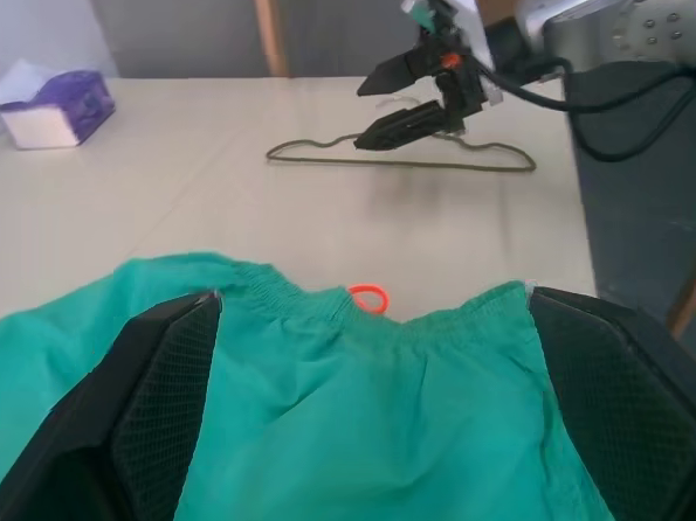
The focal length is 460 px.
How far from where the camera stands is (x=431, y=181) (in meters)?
0.440

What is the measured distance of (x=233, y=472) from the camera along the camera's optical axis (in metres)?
0.216

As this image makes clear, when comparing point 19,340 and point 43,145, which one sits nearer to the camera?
point 19,340

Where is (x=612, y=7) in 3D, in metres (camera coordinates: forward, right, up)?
(0.283, 0.161, 0.155)

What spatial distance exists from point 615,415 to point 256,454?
0.184 metres

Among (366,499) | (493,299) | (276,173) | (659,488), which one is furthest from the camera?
(276,173)

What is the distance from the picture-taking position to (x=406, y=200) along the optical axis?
0.420 meters

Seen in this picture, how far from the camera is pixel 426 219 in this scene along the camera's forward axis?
1.300ft

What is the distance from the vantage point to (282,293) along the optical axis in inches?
12.57

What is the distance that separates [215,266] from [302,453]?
0.540 ft

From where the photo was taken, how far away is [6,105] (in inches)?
23.17

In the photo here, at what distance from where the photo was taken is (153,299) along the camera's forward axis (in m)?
0.311

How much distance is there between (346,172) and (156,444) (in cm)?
42.0

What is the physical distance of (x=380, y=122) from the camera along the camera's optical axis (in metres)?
0.373

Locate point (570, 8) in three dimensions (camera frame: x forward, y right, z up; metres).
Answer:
(0.292, 0.140, 0.159)

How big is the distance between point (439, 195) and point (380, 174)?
0.068 m

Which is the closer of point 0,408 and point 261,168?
point 0,408
